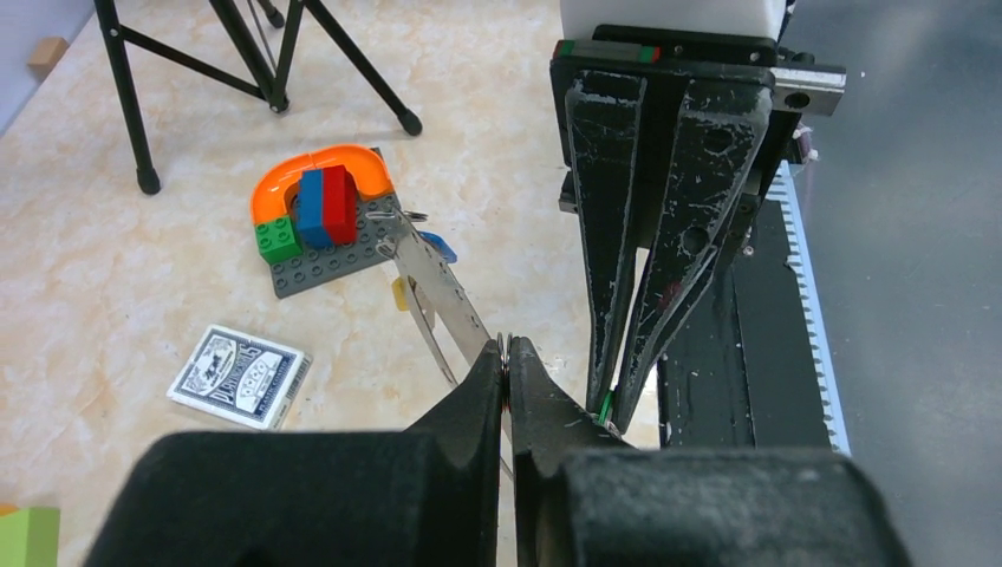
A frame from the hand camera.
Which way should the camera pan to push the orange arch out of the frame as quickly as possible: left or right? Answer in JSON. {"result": "right"}
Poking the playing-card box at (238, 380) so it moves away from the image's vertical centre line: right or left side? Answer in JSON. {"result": "right"}
